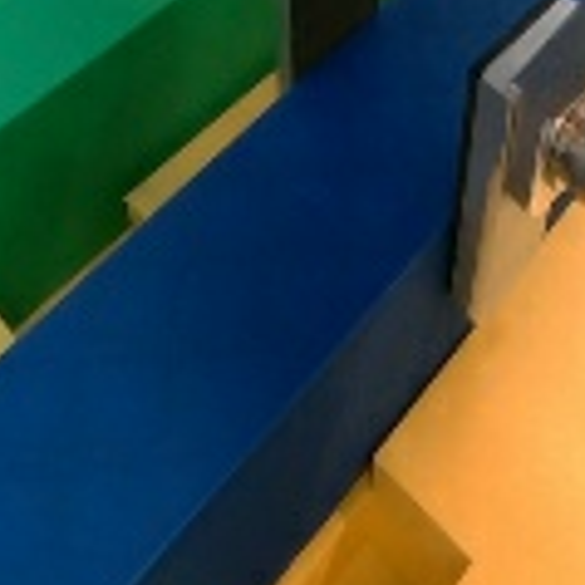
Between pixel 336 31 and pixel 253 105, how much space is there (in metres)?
0.04

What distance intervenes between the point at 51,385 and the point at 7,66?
0.07m

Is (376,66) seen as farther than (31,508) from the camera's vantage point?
Yes

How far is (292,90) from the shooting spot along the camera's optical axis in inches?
5.61

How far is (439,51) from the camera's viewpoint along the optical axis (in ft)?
0.48

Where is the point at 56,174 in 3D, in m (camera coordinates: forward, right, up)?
(0.160, -0.047, 0.018)

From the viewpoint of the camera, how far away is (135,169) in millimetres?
175

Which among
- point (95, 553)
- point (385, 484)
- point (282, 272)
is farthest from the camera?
point (385, 484)

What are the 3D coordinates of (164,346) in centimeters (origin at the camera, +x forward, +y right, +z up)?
(11.3, -1.8, -0.6)

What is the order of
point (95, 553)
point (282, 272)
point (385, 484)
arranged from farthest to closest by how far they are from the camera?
point (385, 484) → point (282, 272) → point (95, 553)

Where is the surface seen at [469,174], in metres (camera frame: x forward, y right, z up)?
(0.116, 0.027, 0.013)

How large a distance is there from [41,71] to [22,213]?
21 millimetres

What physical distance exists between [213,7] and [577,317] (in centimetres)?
9.3

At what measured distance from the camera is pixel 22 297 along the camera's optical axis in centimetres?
16.6

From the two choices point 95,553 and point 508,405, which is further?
point 508,405

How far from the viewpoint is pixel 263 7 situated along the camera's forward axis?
18.5cm

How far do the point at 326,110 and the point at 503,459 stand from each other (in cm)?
5.7

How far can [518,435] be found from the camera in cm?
14.1

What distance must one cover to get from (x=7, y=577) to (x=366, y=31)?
97 millimetres

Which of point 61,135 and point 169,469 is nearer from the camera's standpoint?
point 169,469

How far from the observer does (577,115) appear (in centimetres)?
11.0

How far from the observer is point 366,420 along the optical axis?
13.0 cm

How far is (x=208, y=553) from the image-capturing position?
10.6cm
